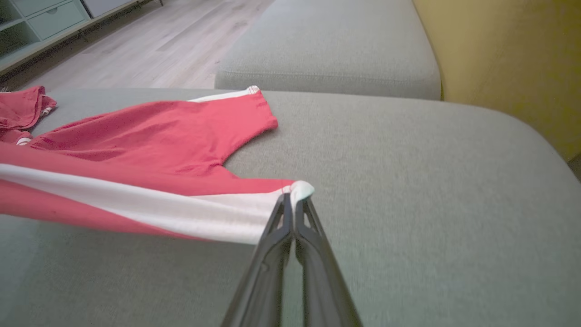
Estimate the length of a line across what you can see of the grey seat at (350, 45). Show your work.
Real size ≈ 50.3 cm
Edge pixels: (238, 40), (431, 50)
Size in the image = sqrt((431 - 238)^2 + (50 - 40)^2) = 193 px
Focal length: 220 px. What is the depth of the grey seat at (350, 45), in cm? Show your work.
Distance from the camera = focal length * real size / size in the image = 220 * 50.3 / 193 = 57.3 cm
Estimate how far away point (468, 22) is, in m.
0.43
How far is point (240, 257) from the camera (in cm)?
20.6
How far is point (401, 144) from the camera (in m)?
0.29
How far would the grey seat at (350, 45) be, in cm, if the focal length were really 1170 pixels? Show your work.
Distance from the camera = focal length * real size / size in the image = 1170 * 50.3 / 193 = 304.9 cm
